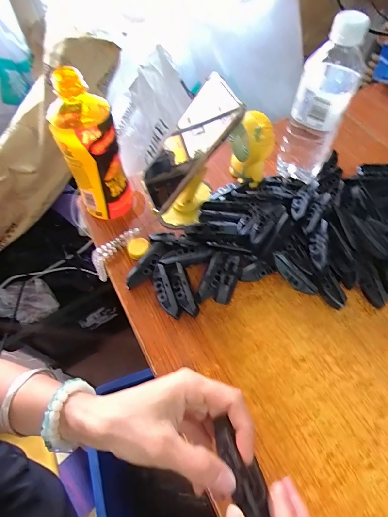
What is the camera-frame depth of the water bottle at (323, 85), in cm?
41.1
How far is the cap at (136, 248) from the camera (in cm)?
41.6
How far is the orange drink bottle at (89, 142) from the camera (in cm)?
38.7
